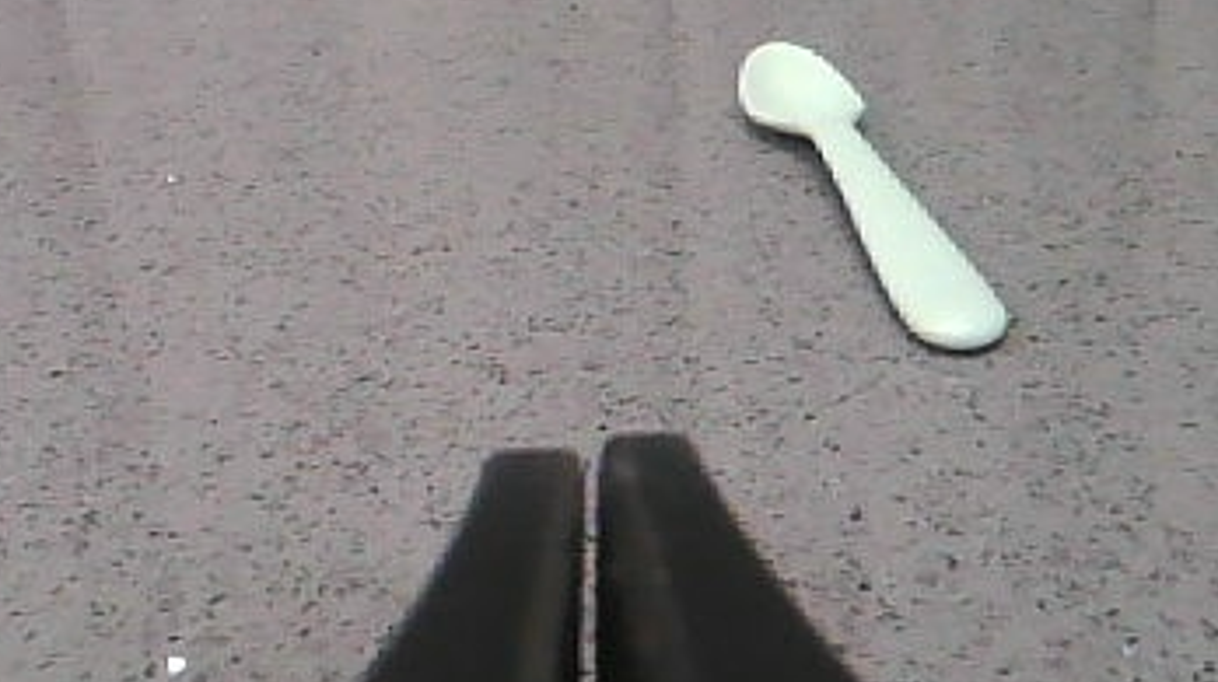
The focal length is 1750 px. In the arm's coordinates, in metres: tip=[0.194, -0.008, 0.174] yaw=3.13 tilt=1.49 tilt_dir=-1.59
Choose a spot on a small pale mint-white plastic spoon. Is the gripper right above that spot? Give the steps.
Small pale mint-white plastic spoon: at (799, 92)
Where the gripper would land: below the picture
Error right in the picture ≈ 0.070 m
Error up in the picture ≈ 0.342 m
Picture right, in the arm's axes = (cos(yaw), sin(yaw)) = (cos(3.13), sin(3.13)) = (-1.000, 0.012)
Picture up, in the arm's axes = (-sin(yaw), cos(yaw)) = (-0.012, -1.000)
Move = error right * picture right + error up * picture up = 0.070 * (-1.000, 0.012) + 0.342 * (-0.012, -1.000) = (-0.074, -0.341) m
Target = tip + move = (0.194, -0.008) + (-0.074, -0.341) = (0.120, -0.349) m
Distance to move = sqrt((-0.074)^2 + (-0.341)^2) = 0.349 m
Lined up (within 0.02 m)? 0.349 >= 0.02, so no
